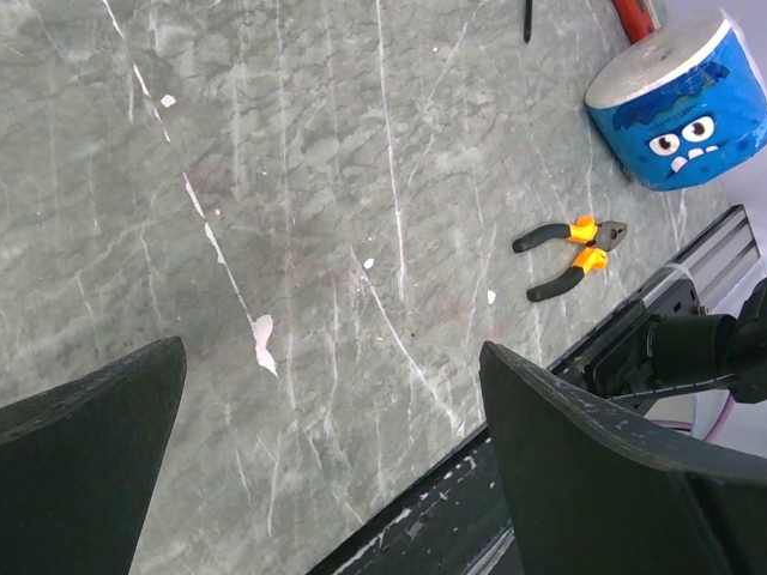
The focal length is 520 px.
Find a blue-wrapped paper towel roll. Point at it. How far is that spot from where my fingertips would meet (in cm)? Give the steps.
Where the fingertips would meet: pixel (329, 351), depth ≈ 14.9 cm
Blue-wrapped paper towel roll: pixel (678, 107), depth ≈ 39.6 cm
Ahead = object depth − fingertip depth = 39.6 − 14.9 = 24.7 cm
Right of the fingertips ≈ 26.0 cm
Down from the fingertips ≈ -15.9 cm
Straight-line distance = √(ahead² + right² + down²) = √(24.7² + 26.0² + (-15.9)²) = 39.2 cm
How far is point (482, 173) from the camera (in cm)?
38.2
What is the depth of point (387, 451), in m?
0.312
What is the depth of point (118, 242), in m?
0.243
